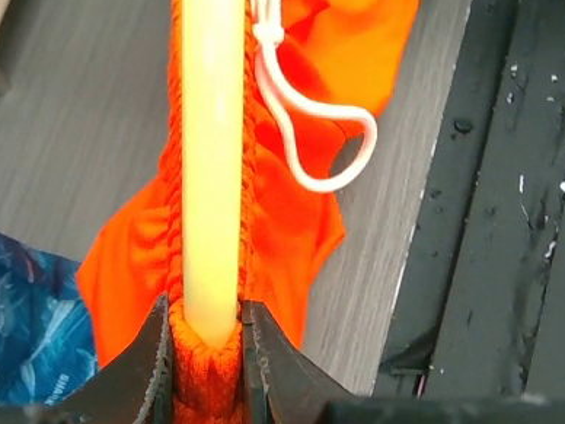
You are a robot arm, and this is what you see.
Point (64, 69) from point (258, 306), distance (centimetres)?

roughly 45.9 centimetres

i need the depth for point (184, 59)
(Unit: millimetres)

roughly 108 millimetres

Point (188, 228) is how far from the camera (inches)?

roughly 4.5 inches

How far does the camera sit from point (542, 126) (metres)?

roughly 0.440 metres

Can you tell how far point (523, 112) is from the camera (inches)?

roughly 17.6 inches

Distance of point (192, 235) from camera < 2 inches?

no

